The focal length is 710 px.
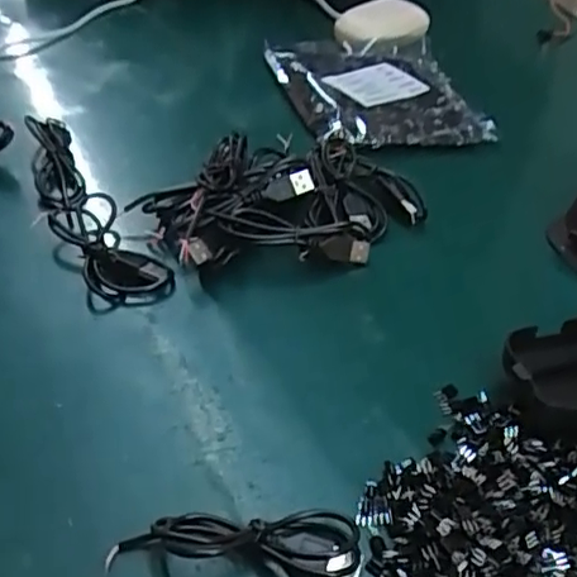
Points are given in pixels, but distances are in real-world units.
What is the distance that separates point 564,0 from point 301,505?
682 millimetres

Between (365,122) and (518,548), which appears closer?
(518,548)

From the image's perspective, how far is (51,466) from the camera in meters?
0.298

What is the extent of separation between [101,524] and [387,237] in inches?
9.50

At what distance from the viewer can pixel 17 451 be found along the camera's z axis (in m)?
0.303

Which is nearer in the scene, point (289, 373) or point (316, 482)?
point (316, 482)

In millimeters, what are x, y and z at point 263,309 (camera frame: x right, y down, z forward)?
(-13, 11, 386)

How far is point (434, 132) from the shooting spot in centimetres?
52.3

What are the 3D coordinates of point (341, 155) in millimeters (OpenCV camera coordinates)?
(35, -89, 478)

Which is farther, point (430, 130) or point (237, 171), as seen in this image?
point (430, 130)

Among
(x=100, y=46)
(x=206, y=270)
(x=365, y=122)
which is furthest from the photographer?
(x=100, y=46)

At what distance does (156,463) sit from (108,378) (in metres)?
0.055

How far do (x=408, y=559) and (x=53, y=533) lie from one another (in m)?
0.138

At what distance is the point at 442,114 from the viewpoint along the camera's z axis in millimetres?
534

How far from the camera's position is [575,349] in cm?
35.7

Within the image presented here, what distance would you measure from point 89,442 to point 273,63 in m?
0.394

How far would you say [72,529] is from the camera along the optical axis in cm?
27.7

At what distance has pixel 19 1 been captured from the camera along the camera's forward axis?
0.647 m

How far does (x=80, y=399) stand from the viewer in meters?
0.328

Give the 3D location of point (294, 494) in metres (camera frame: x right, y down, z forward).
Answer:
(0.002, 0.085, 0.290)

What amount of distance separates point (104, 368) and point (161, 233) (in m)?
0.099

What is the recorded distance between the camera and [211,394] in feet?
1.094

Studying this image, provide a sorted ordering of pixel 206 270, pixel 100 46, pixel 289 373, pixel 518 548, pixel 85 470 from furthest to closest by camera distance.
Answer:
pixel 100 46 → pixel 206 270 → pixel 289 373 → pixel 85 470 → pixel 518 548
